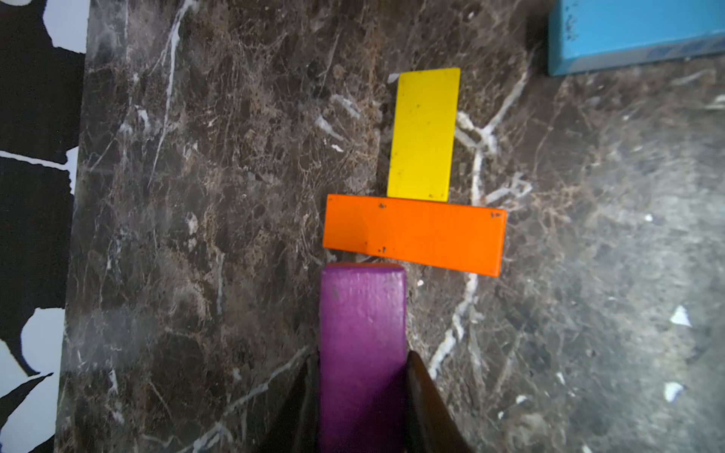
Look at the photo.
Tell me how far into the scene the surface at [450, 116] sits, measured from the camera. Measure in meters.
The depth is 0.122 m.

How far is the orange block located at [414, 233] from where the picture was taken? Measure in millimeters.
Roughly 126 mm from the viewpoint.

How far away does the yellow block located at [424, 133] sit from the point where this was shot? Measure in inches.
Roughly 4.9 in.

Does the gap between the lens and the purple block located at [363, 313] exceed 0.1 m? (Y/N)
N.

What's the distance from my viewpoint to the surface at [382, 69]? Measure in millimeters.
It's roughly 149 mm from the lens.

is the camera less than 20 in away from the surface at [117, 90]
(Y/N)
Y.

